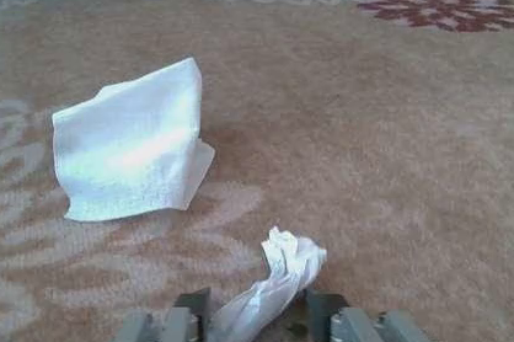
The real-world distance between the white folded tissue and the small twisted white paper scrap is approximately 11 cm.
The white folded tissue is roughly 9 cm across.
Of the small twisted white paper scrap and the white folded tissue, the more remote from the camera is the white folded tissue.
